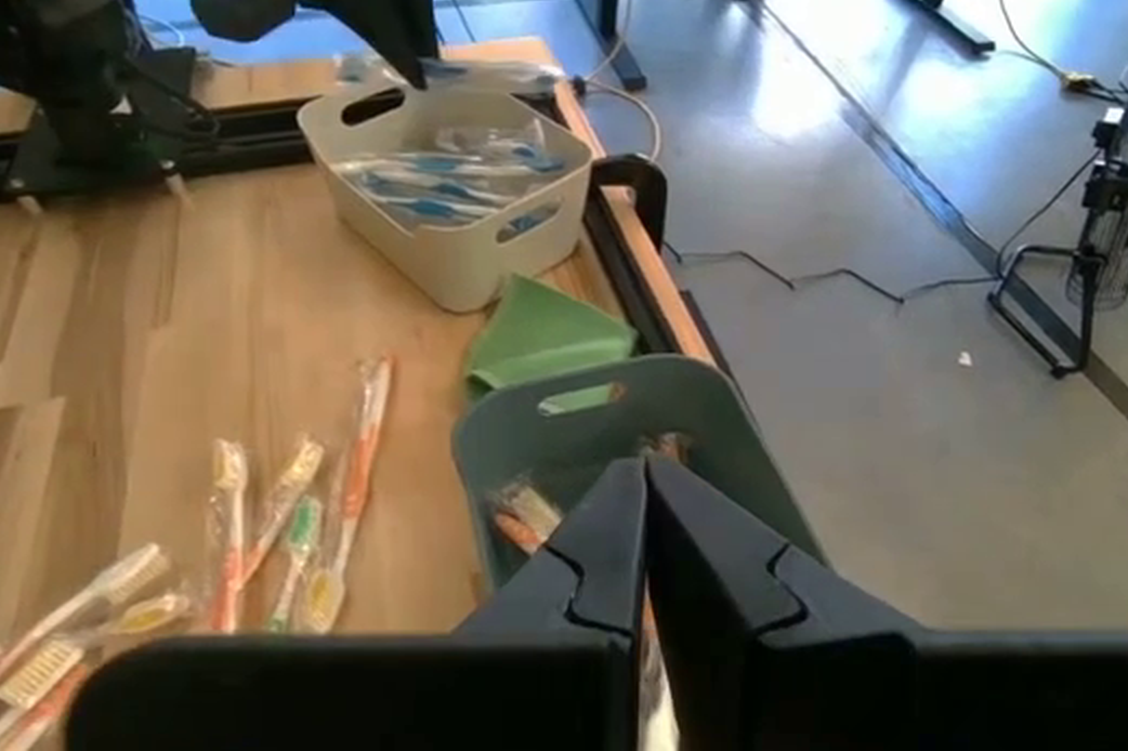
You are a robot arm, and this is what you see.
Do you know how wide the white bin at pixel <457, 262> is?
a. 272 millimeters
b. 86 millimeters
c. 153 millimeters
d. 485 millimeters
c. 153 millimeters

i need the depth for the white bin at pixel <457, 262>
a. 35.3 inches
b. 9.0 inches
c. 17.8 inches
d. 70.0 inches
c. 17.8 inches

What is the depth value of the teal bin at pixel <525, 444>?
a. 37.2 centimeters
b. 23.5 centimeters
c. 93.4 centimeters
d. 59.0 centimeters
a. 37.2 centimeters

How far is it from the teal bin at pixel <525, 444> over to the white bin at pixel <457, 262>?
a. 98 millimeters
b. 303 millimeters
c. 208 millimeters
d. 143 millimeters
d. 143 millimeters

